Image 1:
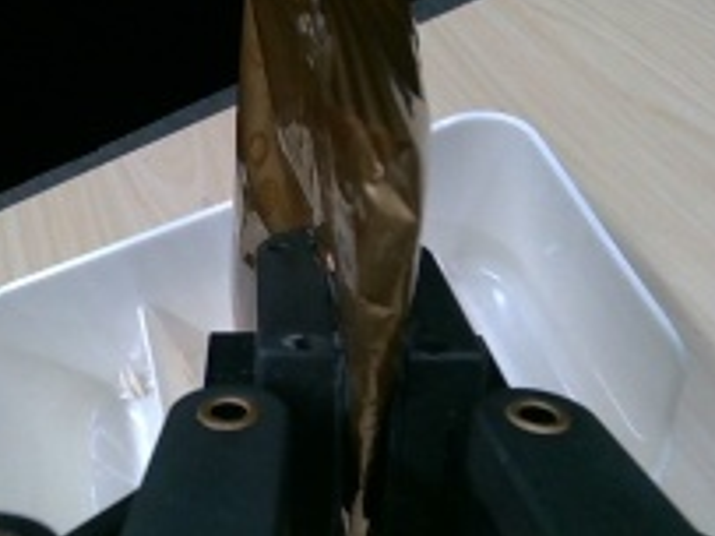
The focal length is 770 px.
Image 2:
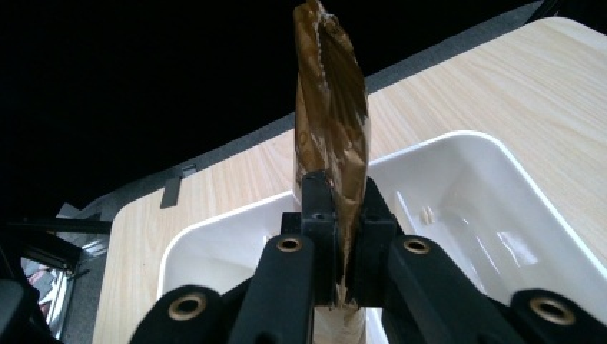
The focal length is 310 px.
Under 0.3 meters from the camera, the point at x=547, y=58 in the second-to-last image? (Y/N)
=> N
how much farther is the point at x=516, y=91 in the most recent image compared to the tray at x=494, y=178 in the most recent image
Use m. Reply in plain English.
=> Depth difference is 0.118 meters.
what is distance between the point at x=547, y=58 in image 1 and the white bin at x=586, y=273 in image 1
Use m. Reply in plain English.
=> About 0.205 meters apart.
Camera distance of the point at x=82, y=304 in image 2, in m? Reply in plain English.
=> Depth: 1.204 meters.
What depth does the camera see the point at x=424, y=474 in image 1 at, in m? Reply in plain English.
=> That's 0.083 meters.
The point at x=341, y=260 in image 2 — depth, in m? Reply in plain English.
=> About 0.082 meters.
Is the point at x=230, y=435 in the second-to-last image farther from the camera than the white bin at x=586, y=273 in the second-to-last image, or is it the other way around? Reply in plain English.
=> The white bin at x=586, y=273 in the second-to-last image, I'd say.
